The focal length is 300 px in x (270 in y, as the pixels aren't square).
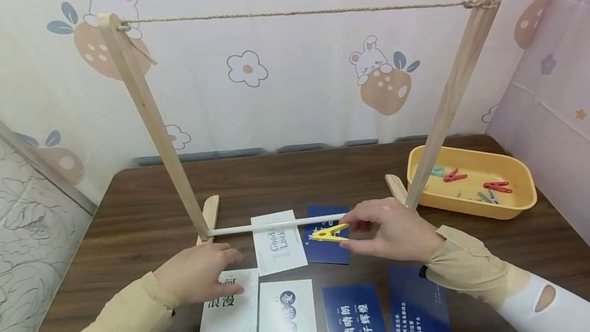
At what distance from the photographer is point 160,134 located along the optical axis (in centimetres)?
42.4

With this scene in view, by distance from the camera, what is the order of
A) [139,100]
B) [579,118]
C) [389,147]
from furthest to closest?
[389,147] > [579,118] > [139,100]

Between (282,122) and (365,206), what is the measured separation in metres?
0.406

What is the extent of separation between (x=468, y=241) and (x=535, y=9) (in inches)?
20.00

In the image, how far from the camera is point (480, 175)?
26.91 inches

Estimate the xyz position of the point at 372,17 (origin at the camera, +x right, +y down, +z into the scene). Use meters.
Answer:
(0.152, -0.325, 0.587)

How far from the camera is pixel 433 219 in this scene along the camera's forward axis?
623 mm

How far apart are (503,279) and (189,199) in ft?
1.536

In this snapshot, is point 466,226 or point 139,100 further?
point 466,226

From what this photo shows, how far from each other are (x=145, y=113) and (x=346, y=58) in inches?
16.76

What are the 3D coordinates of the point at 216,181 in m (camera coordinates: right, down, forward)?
(-0.193, 0.042, 0.754)

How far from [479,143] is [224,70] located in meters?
0.708

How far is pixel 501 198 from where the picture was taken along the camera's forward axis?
627 millimetres

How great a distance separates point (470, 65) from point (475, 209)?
39.8 cm

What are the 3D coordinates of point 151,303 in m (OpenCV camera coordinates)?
(-0.174, 0.186, 0.378)

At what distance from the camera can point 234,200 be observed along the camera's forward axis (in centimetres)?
70.8

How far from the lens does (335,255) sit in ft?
1.884

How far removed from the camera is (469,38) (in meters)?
0.324

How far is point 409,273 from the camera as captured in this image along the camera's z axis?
0.535 m

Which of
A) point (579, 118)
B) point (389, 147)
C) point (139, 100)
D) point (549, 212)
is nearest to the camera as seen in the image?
point (139, 100)

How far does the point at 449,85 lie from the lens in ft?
1.234

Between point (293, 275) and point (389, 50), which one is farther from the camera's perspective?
point (389, 50)
